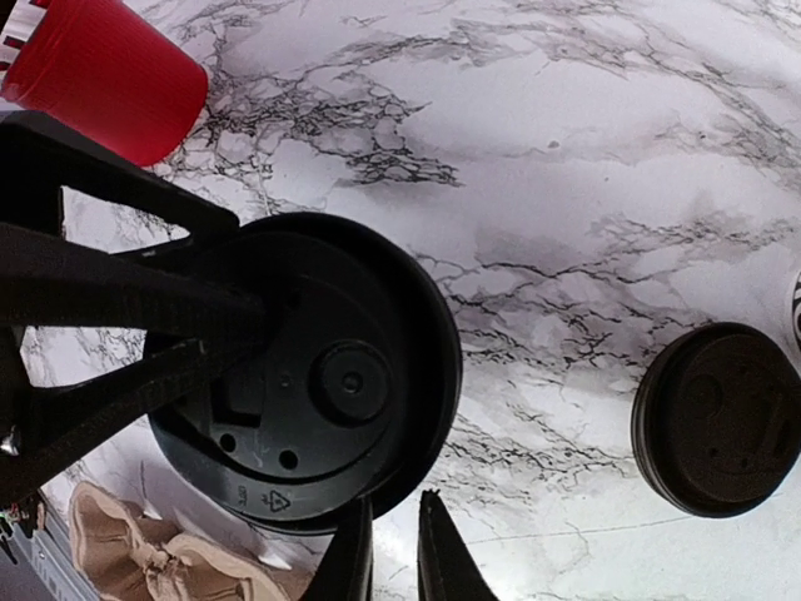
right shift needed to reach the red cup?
no

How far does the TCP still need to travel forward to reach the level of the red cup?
19.4 centimeters

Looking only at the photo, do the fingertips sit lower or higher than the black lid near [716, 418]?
lower

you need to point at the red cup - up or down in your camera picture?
up

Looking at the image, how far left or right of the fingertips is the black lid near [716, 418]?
right: 13.4 centimeters

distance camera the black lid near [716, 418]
13.9 centimeters

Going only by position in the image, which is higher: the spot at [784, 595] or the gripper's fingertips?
the gripper's fingertips

